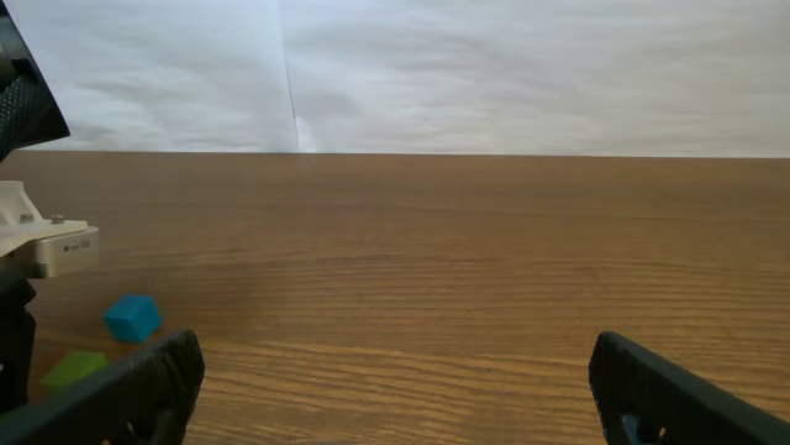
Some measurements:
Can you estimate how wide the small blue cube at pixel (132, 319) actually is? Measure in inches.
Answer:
My estimate is 1.6 in.
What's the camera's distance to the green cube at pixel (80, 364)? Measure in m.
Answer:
Depth: 0.275 m.
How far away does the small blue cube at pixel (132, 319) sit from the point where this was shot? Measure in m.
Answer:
Approximately 0.319 m.
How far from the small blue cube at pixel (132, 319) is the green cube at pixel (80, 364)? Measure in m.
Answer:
Somewhere around 0.049 m.
